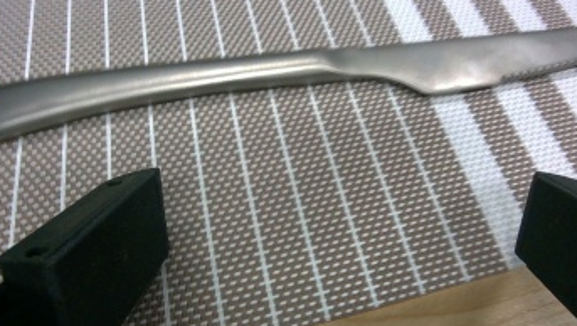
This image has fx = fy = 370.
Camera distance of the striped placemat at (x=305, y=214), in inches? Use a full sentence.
The striped placemat at (x=305, y=214) is at a depth of 4 in.
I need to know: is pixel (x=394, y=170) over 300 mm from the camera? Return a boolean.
false
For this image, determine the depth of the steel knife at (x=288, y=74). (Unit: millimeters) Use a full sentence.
Looking through the camera, the steel knife at (x=288, y=74) is about 119 mm away.
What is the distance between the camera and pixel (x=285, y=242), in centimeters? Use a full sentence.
The depth of pixel (x=285, y=242) is 10 cm.
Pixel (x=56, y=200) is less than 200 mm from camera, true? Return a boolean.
true
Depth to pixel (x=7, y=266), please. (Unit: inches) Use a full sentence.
Pixel (x=7, y=266) has a depth from the camera of 2 in.
